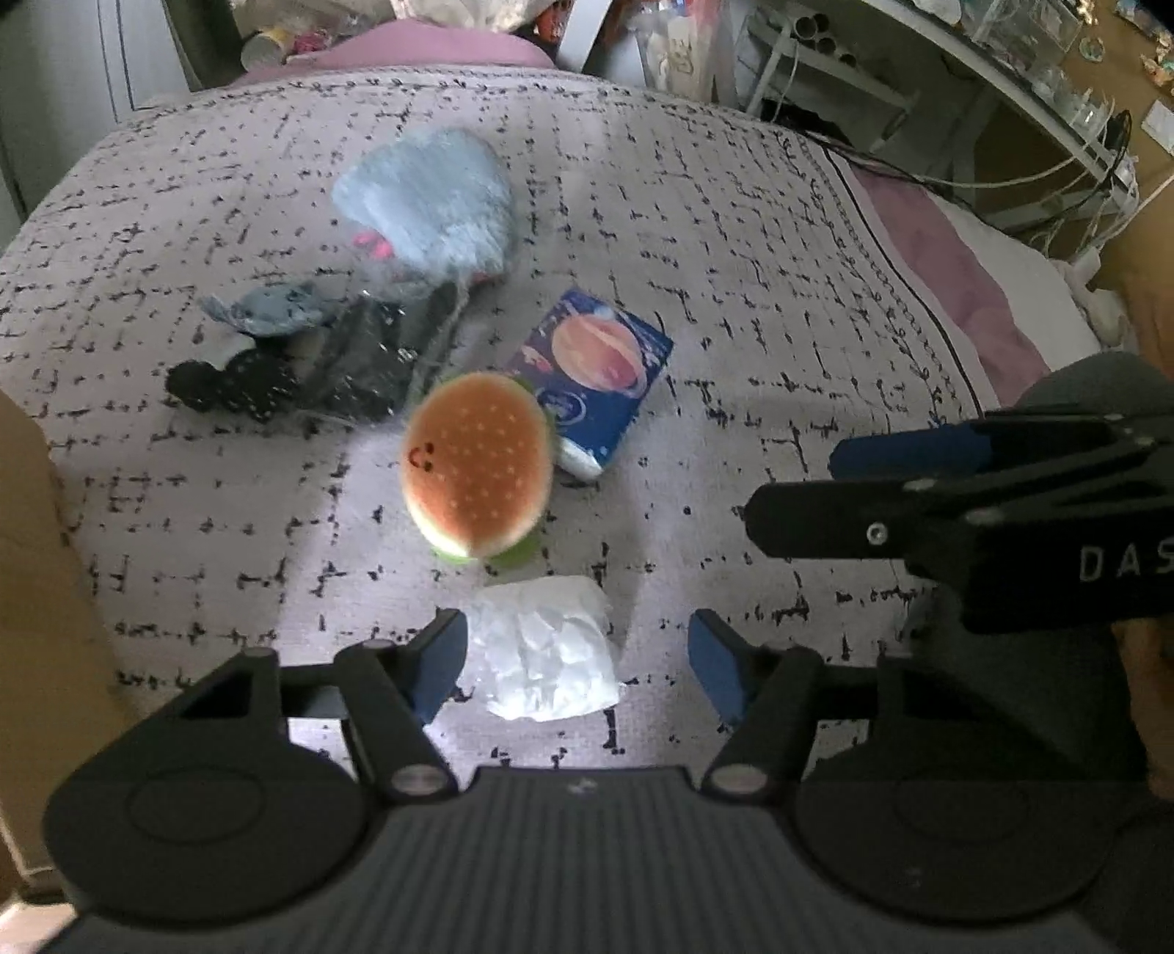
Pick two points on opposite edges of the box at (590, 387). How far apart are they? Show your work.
Real size: about 5.1 cm
Edge pixels: (521, 347), (636, 414)
Size in pixels = sqrt((636 - 521)^2 + (414 - 347)^2) = 133 px
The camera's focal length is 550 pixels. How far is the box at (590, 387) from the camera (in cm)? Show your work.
Depth = focal length * real size / size in pixels = 550 * 5.1 / 133 = 21.1 cm
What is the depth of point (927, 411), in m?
0.280
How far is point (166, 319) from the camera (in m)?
0.225
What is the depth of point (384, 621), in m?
0.171
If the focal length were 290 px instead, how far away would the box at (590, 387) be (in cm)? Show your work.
Depth = focal length * real size / size in pixels = 290 * 5.1 / 133 = 11.1 cm
